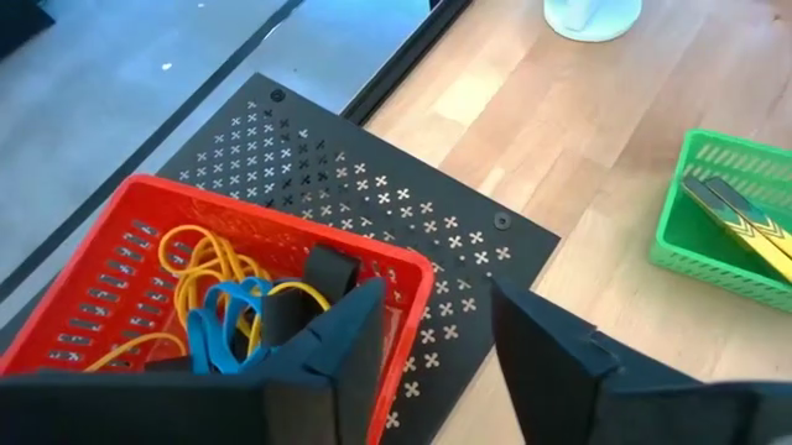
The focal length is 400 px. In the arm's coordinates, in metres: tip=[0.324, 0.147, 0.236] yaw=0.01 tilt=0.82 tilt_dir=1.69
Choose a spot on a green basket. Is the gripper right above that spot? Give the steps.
Green basket: pixel (740, 271)
Going straight down, the gripper lands at: (444, 350)
Error right in the picture ≈ 0.209 m
Error up in the picture ≈ 0.065 m
Picture right, in the arm's axes = (cos(yaw), sin(yaw)) = (cos(0.01), sin(0.01)) = (1.000, 0.010)
Picture up, in the arm's axes = (-sin(yaw), cos(yaw)) = (-0.010, 1.000)
Move = error right * picture right + error up * picture up = 0.209 * (1.000, 0.010) + 0.065 * (-0.010, 1.000) = (0.208, 0.067) m
New position = tip + move = (0.324, 0.147) + (0.208, 0.067) = (0.532, 0.214) m
Length of the move = sqrt(0.208^2 + 0.067^2) = 0.219 m
Lined up (within 0.02 m)? 0.219 >= 0.02, so no
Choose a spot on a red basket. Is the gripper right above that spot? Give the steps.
Red basket: pixel (105, 304)
Going straight down, the gripper lands at: (444, 350)
Error right in the picture ≈ -0.154 m
Error up in the picture ≈ 0.018 m
Picture right, in the arm's axes = (cos(yaw), sin(yaw)) = (cos(0.01), sin(0.01)) = (1.000, 0.010)
Picture up, in the arm's axes = (-sin(yaw), cos(yaw)) = (-0.010, 1.000)
Move = error right * picture right + error up * picture up = -0.154 * (1.000, 0.010) + 0.018 * (-0.010, 1.000) = (-0.154, 0.016) m
New position = tip + move = (0.324, 0.147) + (-0.154, 0.016) = (0.170, 0.163) m
Length of the move = sqrt((-0.154)^2 + 0.016^2) = 0.155 m
Lined up (within 0.02 m)? 0.155 >= 0.02, so no
